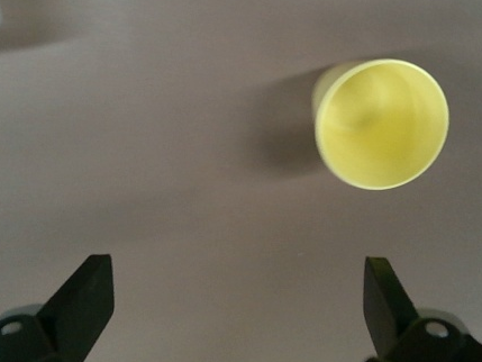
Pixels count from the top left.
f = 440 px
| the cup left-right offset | right by 0.096 metres |
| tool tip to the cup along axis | 0.167 metres |
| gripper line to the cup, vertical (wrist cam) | up by 0.054 metres |
